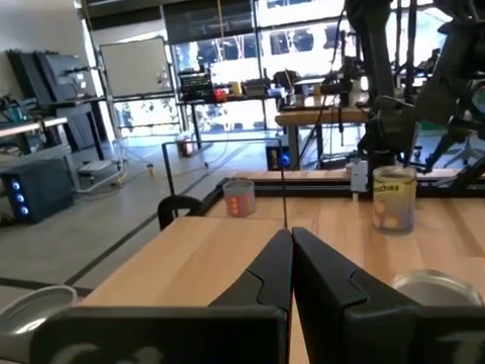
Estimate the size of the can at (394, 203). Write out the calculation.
Physical size ≈ 10.5 cm
Edge pixels: (394, 166), (394, 231)
Size in the image = 231 - 166 = 65 px
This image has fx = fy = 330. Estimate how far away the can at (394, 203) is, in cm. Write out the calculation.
Distance = focal length · physical size / size in the image = 330 · 10.5 / 65 = 53.3 cm
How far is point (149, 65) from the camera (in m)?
3.877
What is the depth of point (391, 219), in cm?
52.5
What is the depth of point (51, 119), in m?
3.217
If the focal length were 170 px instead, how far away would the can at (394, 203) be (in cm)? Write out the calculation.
Distance = focal length · physical size / size in the image = 170 · 10.5 / 65 = 27.5 cm
